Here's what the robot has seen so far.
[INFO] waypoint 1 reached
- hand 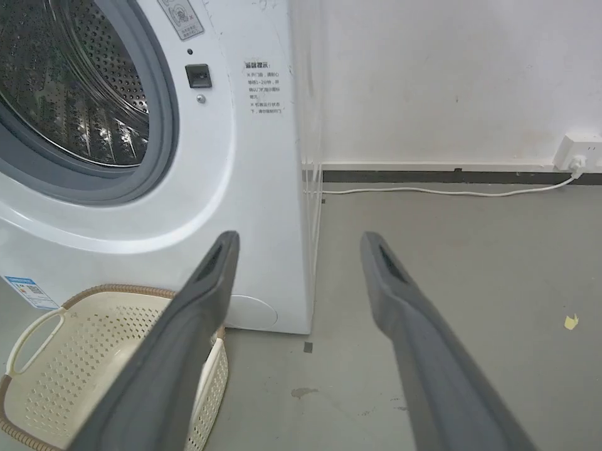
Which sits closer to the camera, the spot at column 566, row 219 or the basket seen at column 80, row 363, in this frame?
The basket seen at column 80, row 363

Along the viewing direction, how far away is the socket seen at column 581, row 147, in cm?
78.7 cm

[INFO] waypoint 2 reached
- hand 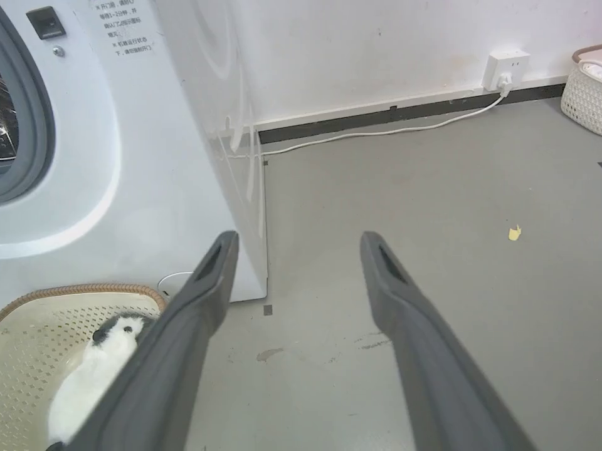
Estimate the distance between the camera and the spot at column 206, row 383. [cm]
49.2 cm

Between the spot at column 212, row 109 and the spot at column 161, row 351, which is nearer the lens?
The spot at column 161, row 351

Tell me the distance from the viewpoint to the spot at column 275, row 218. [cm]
71.7 cm

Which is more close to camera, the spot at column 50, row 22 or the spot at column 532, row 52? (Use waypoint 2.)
The spot at column 50, row 22

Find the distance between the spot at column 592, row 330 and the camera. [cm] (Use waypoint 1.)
56.8 cm

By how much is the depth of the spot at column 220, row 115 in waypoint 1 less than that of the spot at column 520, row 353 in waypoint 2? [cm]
15.5 cm

